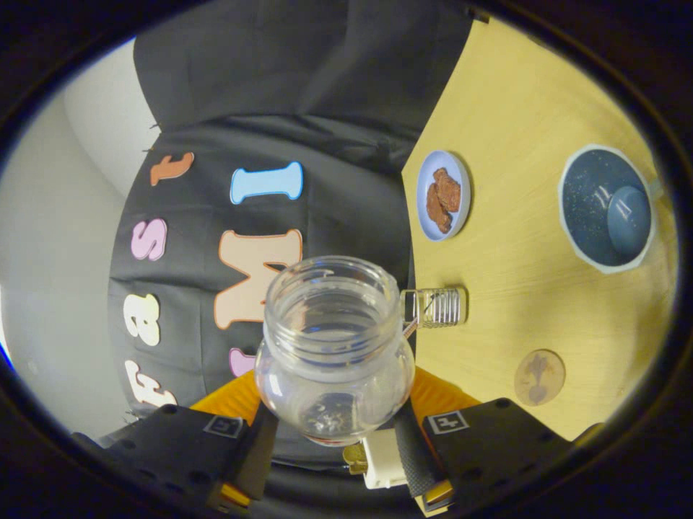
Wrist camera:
Find the depth of the bottle at (334, 353).
7.9 centimeters
I want to know how far the table at (520, 288) is from the camera.
23.5 centimeters
The spot at pixel (472, 169) — depth?
34.2 centimeters
Can you measure the bottle at (334, 353) to the table at (520, 288)?
27.2 centimeters
how far away is the spot at pixel (415, 176) from the camera in this shot
62.0 centimeters
How far back from the lens is the spot at pixel (527, 205)?
22.0 centimeters
Tell which is farther away: the spot at pixel (435, 299) or the spot at pixel (219, 223).
the spot at pixel (219, 223)
Let me know whether the spot at pixel (195, 238) is farther from the camera than 200 centimeters. Write 1 for yes and 0 for no.
0
